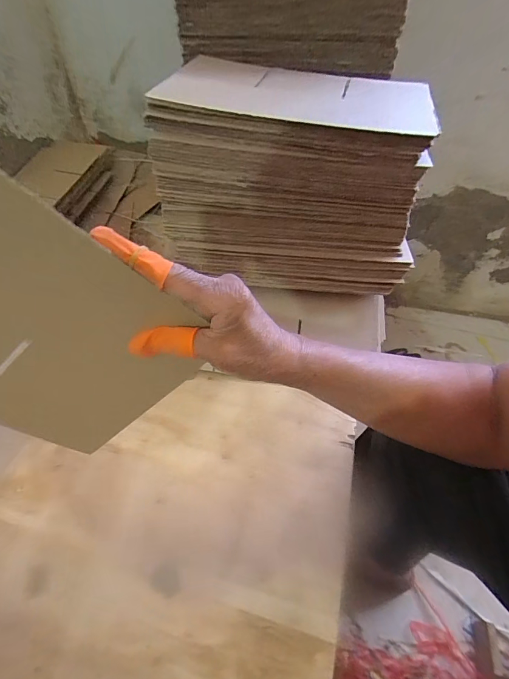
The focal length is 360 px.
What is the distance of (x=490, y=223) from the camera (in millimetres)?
893

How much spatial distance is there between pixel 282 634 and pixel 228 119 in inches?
21.95

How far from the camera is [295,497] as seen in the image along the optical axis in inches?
17.16

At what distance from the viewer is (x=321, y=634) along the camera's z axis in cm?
35.8

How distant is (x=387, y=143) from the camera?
0.394 meters

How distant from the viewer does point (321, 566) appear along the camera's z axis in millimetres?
396

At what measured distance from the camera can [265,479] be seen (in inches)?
17.75

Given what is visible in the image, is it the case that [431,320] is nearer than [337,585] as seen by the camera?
No

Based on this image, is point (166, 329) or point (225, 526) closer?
point (166, 329)

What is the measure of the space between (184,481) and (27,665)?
0.705 feet

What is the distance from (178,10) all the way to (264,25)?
0.469 ft

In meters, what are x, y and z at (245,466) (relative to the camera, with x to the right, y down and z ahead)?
(-0.012, 0.165, 0.467)

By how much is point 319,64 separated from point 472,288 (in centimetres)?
78.7

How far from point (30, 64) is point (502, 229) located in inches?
44.96

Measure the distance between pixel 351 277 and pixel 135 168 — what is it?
66.2cm

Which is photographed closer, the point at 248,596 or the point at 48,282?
the point at 48,282

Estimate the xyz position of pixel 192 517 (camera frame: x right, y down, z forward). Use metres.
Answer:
(-0.073, 0.211, 0.428)

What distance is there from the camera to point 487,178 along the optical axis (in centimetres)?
81.2

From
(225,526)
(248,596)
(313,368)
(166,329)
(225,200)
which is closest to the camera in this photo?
(166,329)

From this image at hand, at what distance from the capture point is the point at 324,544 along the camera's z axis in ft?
1.335

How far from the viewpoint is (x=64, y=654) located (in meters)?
0.349

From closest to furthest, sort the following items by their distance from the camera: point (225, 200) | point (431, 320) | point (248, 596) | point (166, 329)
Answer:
point (166, 329) < point (248, 596) < point (225, 200) < point (431, 320)

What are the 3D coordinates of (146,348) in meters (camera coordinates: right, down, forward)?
(-0.079, 0.006, 0.263)
